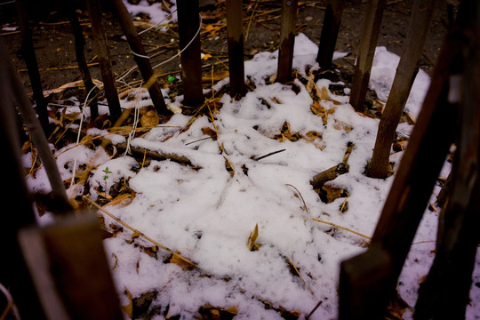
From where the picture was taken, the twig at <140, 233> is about 829 millimeters away.
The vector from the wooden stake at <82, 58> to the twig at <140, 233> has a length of 500 millimeters.
